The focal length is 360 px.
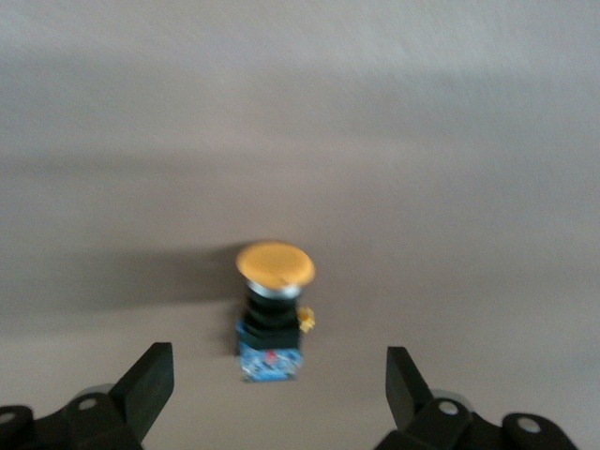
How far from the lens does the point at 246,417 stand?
259mm

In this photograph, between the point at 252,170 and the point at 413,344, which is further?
the point at 413,344

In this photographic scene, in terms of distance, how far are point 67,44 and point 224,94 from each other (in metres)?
0.067

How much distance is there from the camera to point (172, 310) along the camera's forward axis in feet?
0.702

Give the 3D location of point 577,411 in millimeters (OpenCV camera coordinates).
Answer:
(249, 165, 328)

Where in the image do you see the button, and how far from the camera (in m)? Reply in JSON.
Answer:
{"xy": [274, 306], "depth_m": 0.189}

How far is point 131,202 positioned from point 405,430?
6.30 inches

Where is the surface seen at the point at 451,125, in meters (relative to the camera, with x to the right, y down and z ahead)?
(0.081, -0.057, 0.197)

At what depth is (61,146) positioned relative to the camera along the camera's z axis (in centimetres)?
16.8

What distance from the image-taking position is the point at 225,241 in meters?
0.202

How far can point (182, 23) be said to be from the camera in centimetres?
15.7

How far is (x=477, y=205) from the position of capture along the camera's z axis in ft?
0.726

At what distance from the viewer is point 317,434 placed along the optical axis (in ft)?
0.917

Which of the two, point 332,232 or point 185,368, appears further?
point 185,368

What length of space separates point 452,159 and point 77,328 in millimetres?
235

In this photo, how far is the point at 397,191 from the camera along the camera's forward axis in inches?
8.18

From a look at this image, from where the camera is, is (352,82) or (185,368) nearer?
(352,82)

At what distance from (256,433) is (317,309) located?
11.5 centimetres
